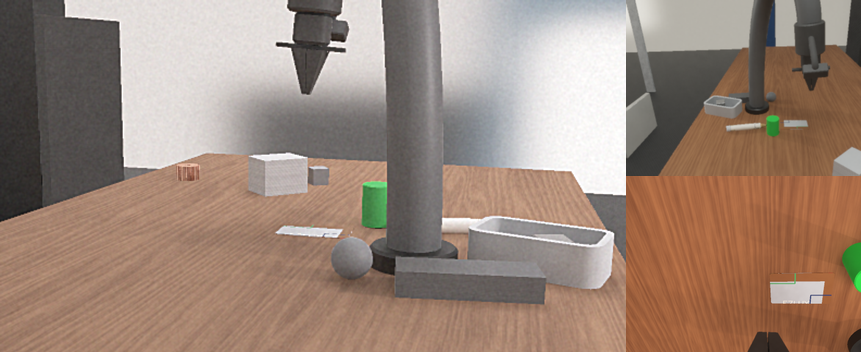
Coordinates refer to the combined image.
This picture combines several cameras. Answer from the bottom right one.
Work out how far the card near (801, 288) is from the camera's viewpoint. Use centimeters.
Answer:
around 27.6cm
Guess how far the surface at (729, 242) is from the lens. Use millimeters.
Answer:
around 259mm
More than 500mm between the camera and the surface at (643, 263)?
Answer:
no
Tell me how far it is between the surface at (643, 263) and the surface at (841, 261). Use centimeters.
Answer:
around 27.1cm
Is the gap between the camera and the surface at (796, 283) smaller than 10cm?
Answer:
no
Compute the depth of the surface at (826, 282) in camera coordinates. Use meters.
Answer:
around 0.264m
